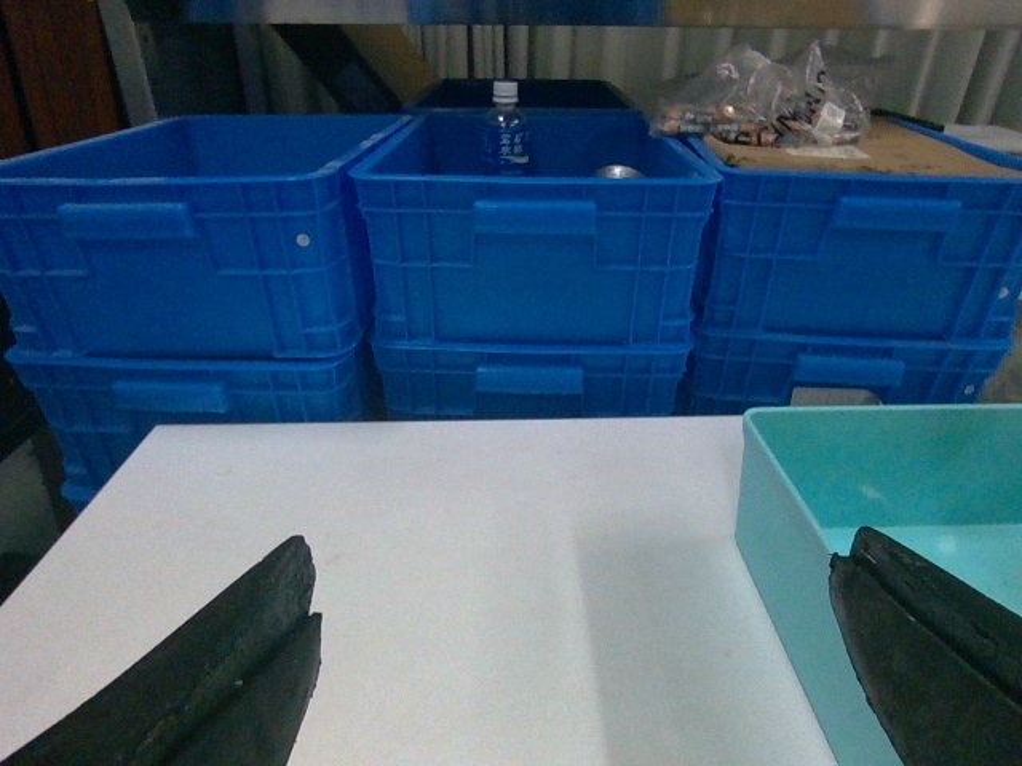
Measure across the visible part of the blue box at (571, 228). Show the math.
Physical size ≈ 28.9 cm
Opposite edges: (369, 228), (701, 228)
Apparent size = 701 - 369 = 332 px
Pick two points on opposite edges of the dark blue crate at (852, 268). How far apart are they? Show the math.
Physical size ≈ 15.8 cm
Opposite edges: (849, 336), (857, 175)
Apparent size = √((857 - 849)² + (336 - 175)²) = 161 px
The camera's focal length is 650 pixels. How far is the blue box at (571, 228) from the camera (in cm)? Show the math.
Depth = focal length × physical size / apparent size = 650 × 28.9 / 332 = 56.6 cm
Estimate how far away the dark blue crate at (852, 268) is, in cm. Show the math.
Depth = focal length × physical size / apparent size = 650 × 15.8 / 161 = 63.8 cm
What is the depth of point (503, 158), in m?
0.833
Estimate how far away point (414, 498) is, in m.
0.505
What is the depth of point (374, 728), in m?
0.339
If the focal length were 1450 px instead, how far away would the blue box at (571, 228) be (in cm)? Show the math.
Depth = focal length × physical size / apparent size = 1450 × 28.9 / 332 = 126.2 cm
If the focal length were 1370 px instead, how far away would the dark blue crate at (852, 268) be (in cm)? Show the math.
Depth = focal length × physical size / apparent size = 1370 × 15.8 / 161 = 134.4 cm
